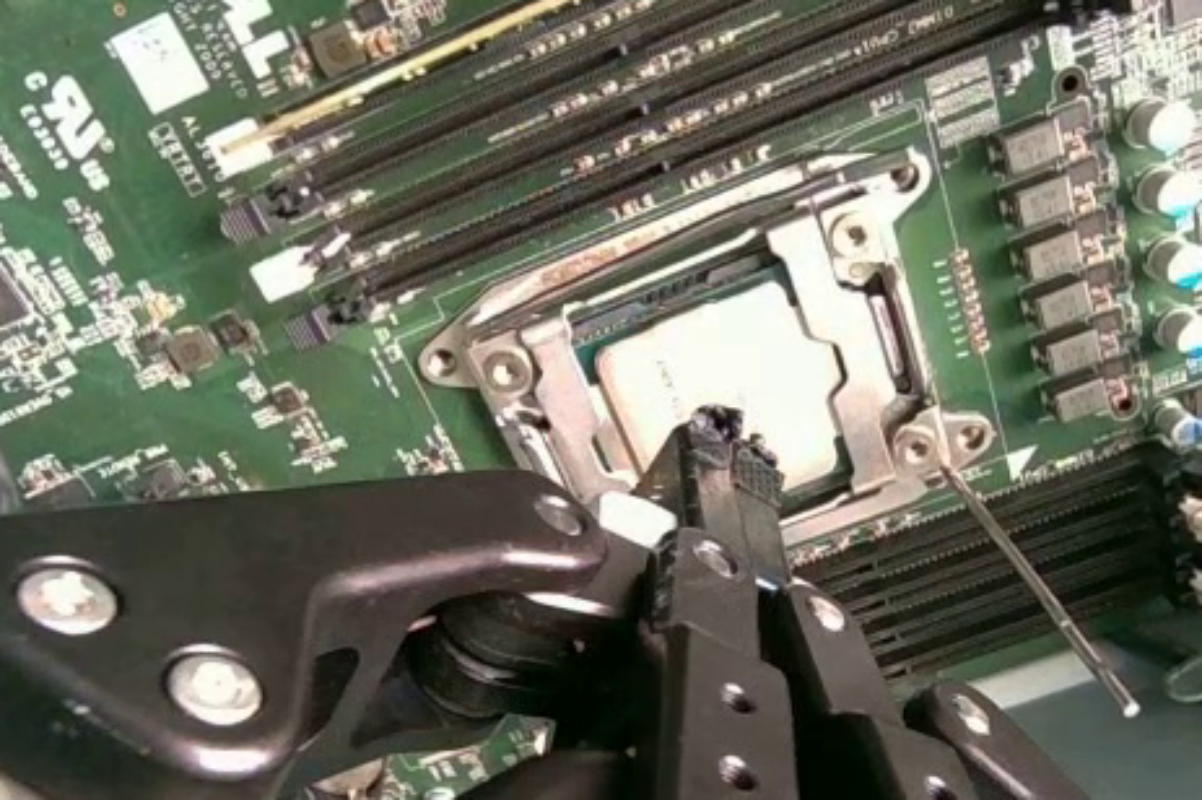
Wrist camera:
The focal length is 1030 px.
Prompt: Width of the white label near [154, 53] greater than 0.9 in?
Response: no

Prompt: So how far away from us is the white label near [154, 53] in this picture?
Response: 6.9 in

